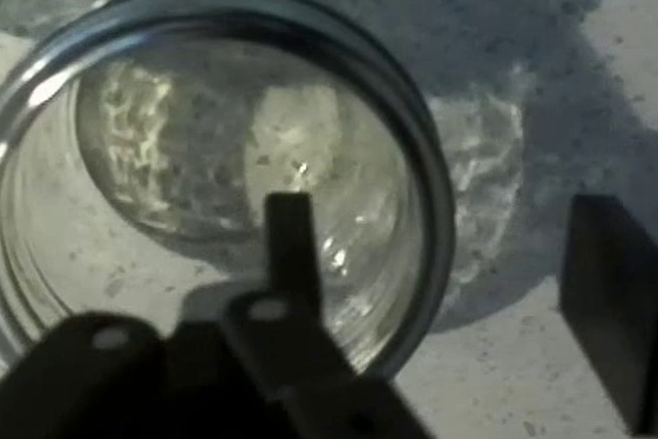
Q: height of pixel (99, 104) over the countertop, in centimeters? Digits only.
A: 0.0
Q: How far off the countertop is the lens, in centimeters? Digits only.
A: 23.3
